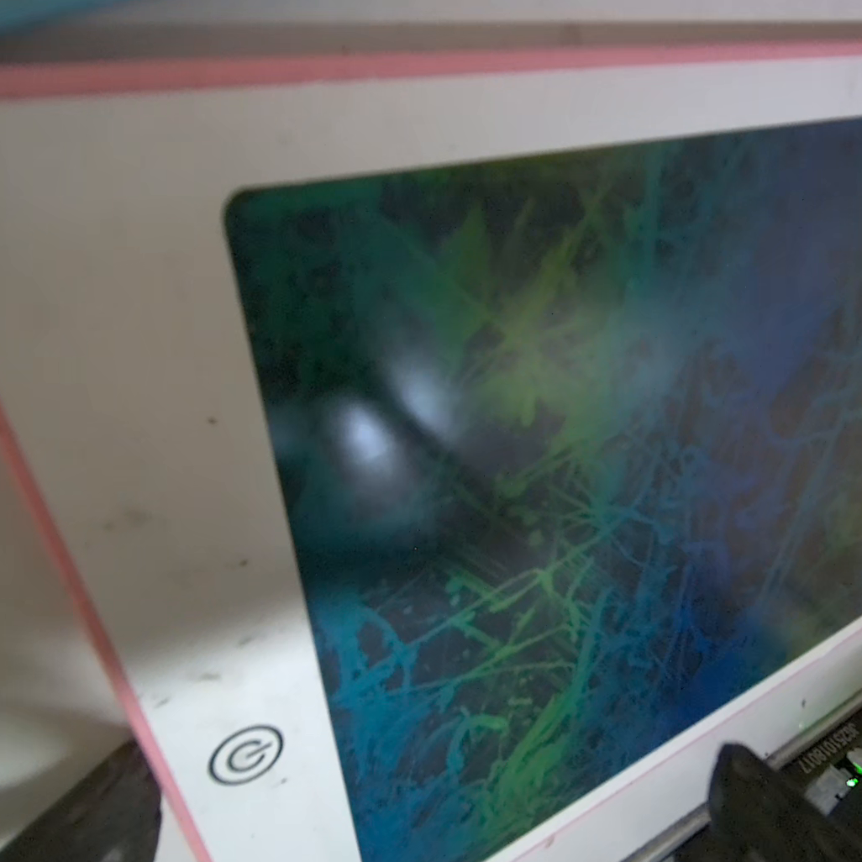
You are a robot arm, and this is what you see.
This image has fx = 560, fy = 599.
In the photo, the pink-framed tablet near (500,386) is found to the right of the gripper.
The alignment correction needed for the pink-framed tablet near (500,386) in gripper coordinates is 0.4 in right and 2.2 in up.
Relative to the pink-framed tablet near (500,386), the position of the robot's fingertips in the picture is lower.
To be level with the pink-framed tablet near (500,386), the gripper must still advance 1.0 in.
